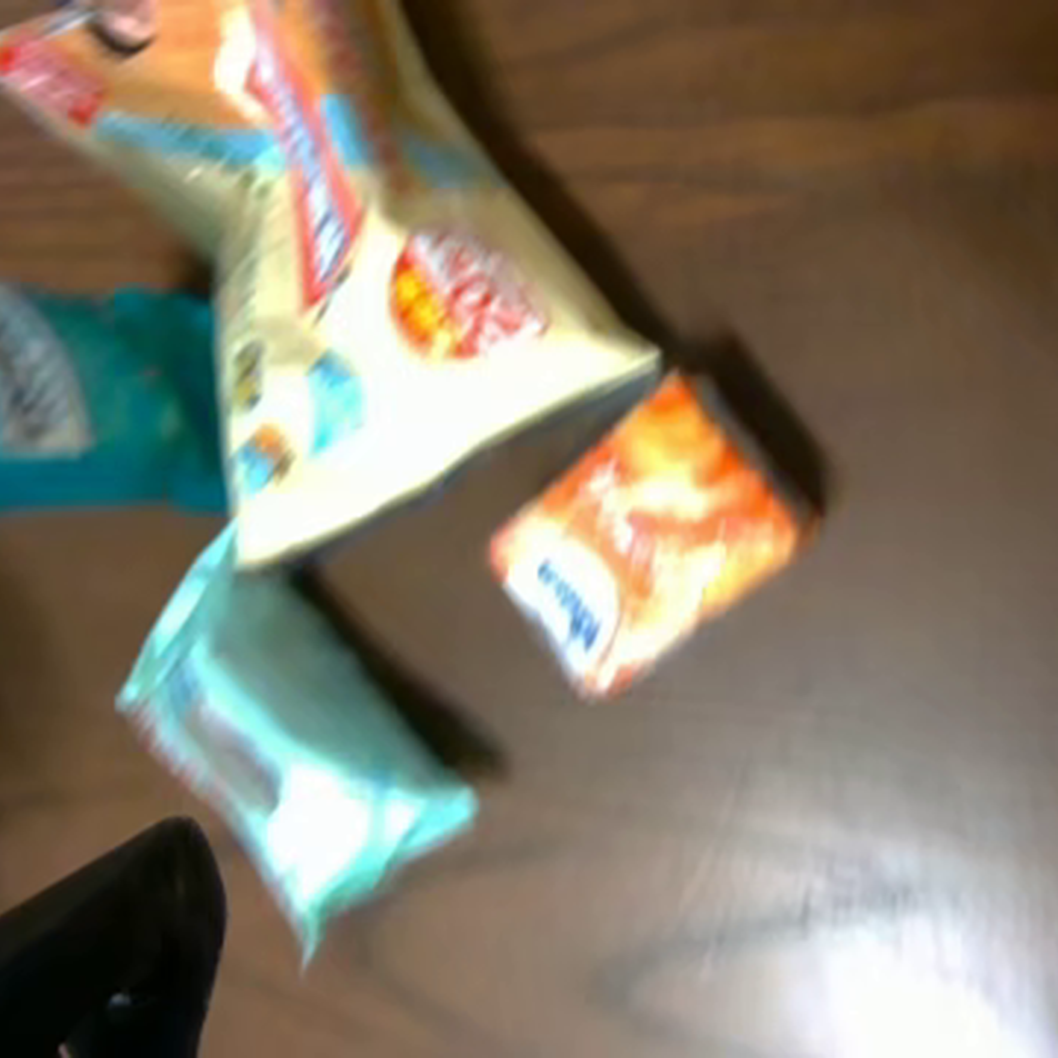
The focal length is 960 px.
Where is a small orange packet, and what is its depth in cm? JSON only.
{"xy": [668, 524], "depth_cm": 23.5}
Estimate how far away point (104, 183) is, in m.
0.342
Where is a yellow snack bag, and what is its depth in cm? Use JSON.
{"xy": [421, 327], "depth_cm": 23.8}
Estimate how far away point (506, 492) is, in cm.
28.5
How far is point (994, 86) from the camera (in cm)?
22.7
